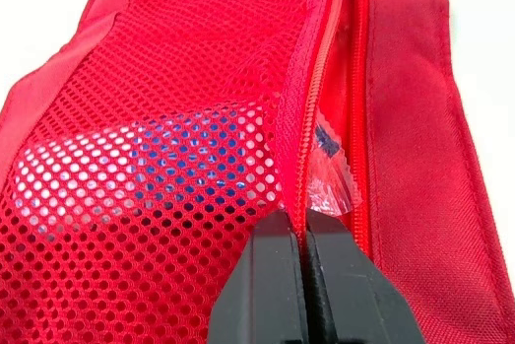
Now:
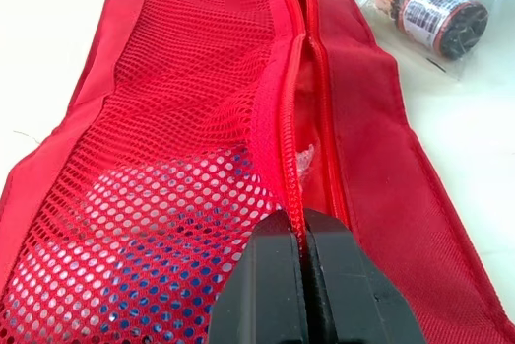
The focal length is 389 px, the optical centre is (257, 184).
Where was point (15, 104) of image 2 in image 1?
[22, 16]
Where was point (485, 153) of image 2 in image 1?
out of view
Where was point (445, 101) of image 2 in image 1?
[505, 43]
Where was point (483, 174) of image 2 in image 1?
out of view
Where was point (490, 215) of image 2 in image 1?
out of view
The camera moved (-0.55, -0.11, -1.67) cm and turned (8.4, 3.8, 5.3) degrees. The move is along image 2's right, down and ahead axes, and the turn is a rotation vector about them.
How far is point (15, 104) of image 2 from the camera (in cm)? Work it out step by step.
In image 1: (22, 16)
Lens distortion: small
Without the rotation = (22, 16) rotated by (-8.4, -3.8, -5.3) degrees = (-14, 97)
Shift in x = -14 − 15 = -29 px
Pixels from centre = -14 − 257 = -271 px
Depth = (focal length × move right − pixels from centre × move ahead) ÷ shift = (389 × (-0.55) − (-271) × (-1.67)) ÷ (-29) = (-213.95 − 452.57) ÷ (-29) = -666.52 ÷ (-29) = 23.0 cm
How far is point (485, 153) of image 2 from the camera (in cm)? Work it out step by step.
In image 1: out of view, so can't triangulate
Depth by eye ≈ 14.7 cm
